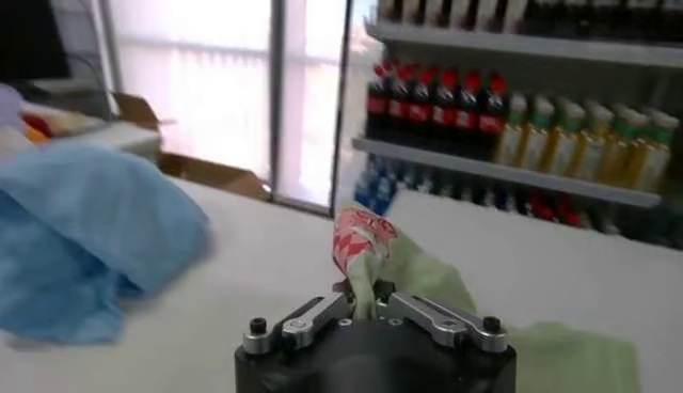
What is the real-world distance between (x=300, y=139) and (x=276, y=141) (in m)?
0.14

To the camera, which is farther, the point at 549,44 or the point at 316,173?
the point at 316,173

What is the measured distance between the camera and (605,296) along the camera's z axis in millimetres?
417

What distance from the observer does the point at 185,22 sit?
6.609ft

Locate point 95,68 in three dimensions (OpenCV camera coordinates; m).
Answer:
(-1.628, -0.880, 2.308)

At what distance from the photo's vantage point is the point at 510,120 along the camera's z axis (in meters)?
1.03

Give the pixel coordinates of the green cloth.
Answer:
(410,267)

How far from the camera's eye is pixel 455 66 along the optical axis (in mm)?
1281

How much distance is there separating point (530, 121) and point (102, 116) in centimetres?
255.6

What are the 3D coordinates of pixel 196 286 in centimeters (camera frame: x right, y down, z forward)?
(-15.3, 8.9, 37.1)

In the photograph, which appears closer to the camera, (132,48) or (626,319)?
(626,319)

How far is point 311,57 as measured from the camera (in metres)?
1.82

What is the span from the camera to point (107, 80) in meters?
2.34

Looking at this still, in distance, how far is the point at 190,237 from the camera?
41.5 centimetres

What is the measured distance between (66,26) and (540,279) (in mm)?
2880

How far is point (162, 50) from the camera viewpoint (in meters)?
2.13

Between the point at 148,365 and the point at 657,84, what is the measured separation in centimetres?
153.3

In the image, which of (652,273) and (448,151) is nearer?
(652,273)
